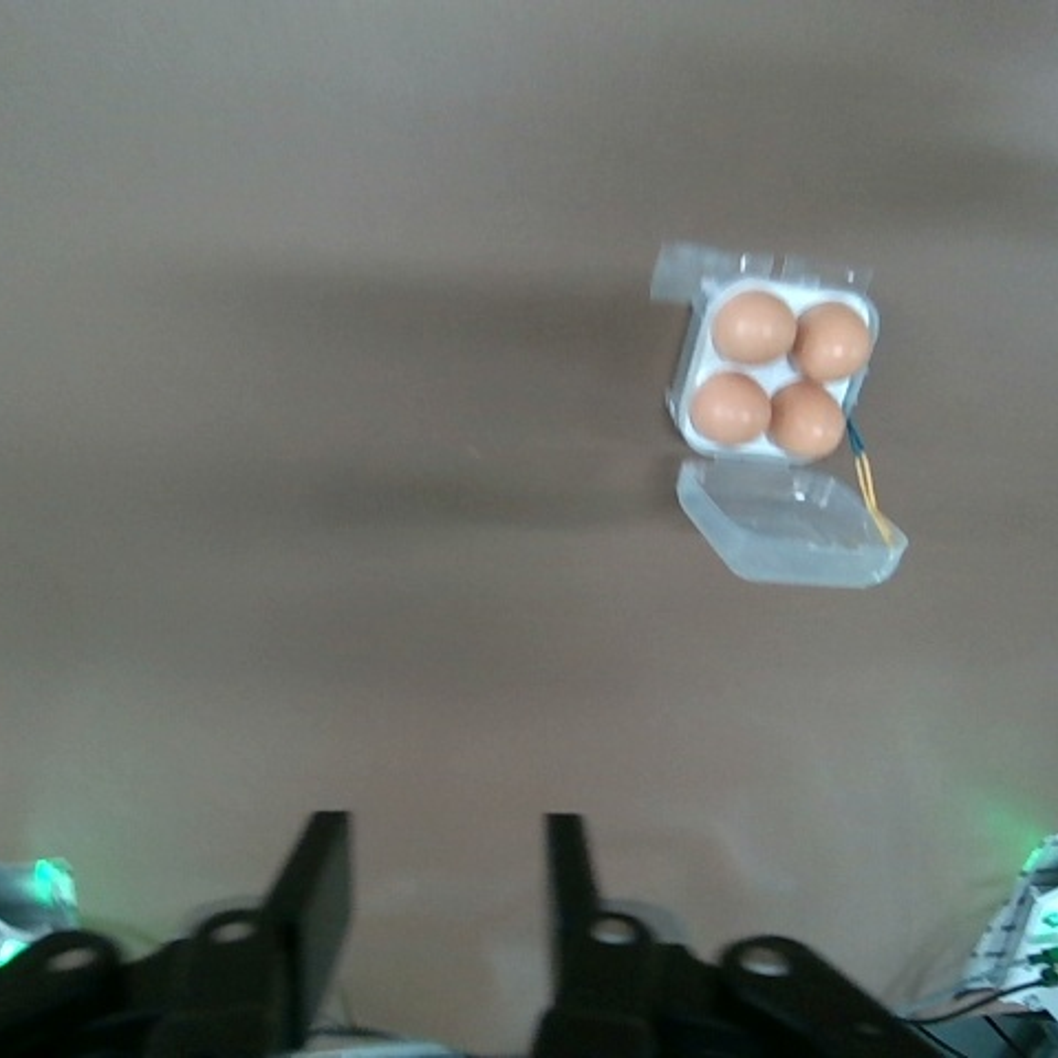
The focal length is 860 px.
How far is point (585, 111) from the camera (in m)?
0.43
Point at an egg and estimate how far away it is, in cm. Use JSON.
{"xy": [754, 325], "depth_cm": 44.8}
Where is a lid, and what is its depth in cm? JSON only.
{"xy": [737, 505], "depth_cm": 45.9}
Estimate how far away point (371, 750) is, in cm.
60.2
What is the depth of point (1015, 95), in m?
0.46
